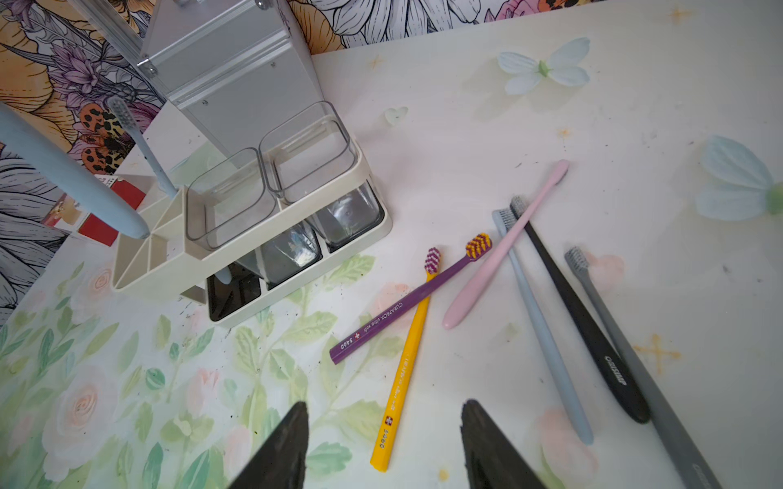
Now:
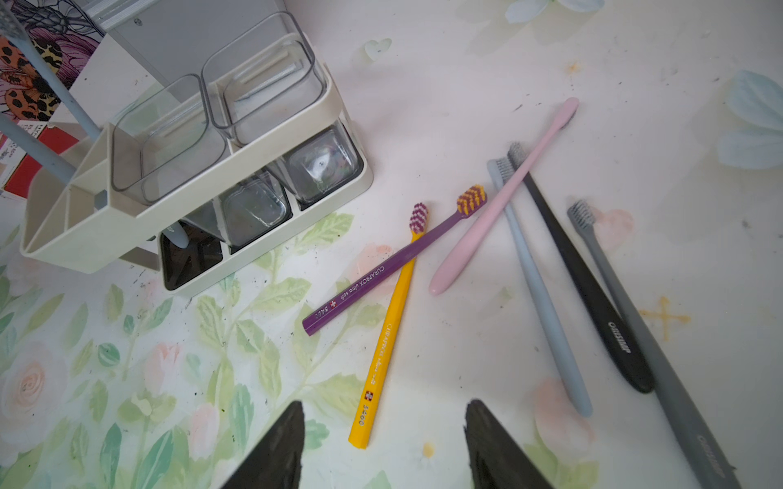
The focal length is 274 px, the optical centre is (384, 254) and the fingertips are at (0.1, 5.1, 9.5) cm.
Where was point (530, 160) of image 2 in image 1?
[529, 211]
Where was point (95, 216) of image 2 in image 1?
[172, 260]
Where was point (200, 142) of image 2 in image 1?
[257, 203]
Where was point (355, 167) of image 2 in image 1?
[377, 216]
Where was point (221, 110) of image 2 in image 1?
[272, 175]
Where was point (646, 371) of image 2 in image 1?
[642, 403]
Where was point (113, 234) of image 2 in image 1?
[182, 273]
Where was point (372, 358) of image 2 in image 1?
[392, 386]
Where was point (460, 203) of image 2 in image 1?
[468, 249]
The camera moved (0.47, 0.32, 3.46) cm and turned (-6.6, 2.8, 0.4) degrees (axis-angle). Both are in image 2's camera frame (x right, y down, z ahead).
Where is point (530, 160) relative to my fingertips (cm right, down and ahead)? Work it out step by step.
Same point in image 1: (529, 211)
Lens distortion: small, but non-square pixels can throw off triangulation
Estimated depth ≈ 22.1 cm
Right of the camera ≈ 11.8 cm
Down from the camera ≈ -7.1 cm
From the fingertips = (right, down, depth) - fingertips = (11.8, -7.1, 22.1) - (0.1, 5.1, 9.5) = (11.7, -12.2, 12.6) cm
Would the fingertips close on that exact spot? no
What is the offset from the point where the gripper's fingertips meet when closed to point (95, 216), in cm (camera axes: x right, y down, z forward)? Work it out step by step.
Same point in image 1: (172, 260)
Lens distortion: small
Without the rotation = (172, 260) rotated by (6.6, -2.8, -0.4) degrees = (149, 230)
Disparity in x = 149 - 95 = 54 px
Pixels from centre = 149 - 384 = -235 px
Depth = (focal length · move right - pixels from centre · move ahead) / disparity = (274 · 0.47 - (-235) · 3.46) / 54 = (128.78 - (-813.1)) / 54 = 941.88 / 54 = 17.4 cm
Right of the camera = (x - centre x) · depth / focal length = (95 - 384) · 17.4 / 274 = -18.4 cm
Down from the camera = (y - centre y) · depth / focal length = (216 - 254) · 17.4 / 274 = -2.4 cm
From the fingertips = (right, down, depth) - fingertips = (-18.4, -2.4, 17.4) - (0.1, 5.1, 9.5) = (-18.5, -7.5, 7.9) cm
Would the fingertips close on that exact spot? no
